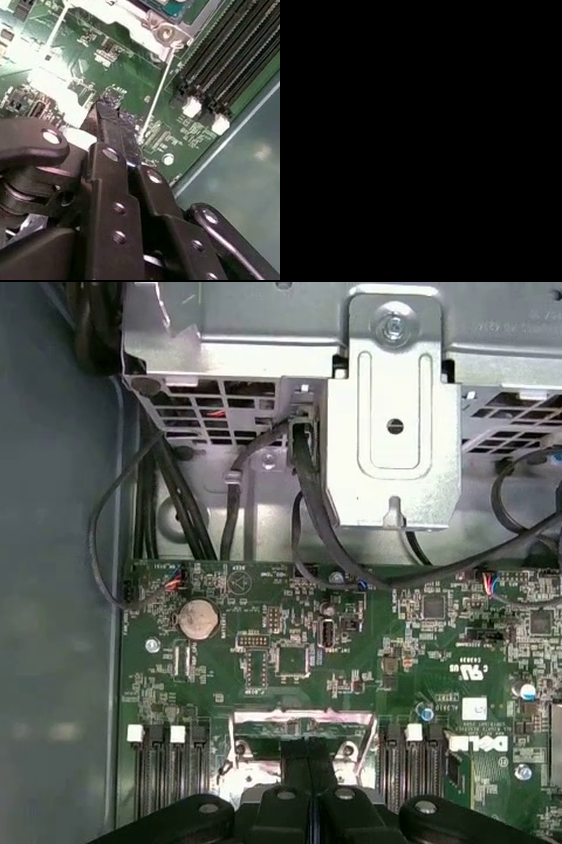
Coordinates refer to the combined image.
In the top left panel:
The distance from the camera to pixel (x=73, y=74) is 23 centimeters.
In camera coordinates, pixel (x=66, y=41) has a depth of 22 centimeters.
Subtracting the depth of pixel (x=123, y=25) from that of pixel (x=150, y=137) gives 5 centimeters.
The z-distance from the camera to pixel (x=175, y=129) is 25 centimeters.
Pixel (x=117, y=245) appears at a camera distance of 8 centimeters.
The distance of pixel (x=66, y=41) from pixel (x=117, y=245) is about 16 centimeters.
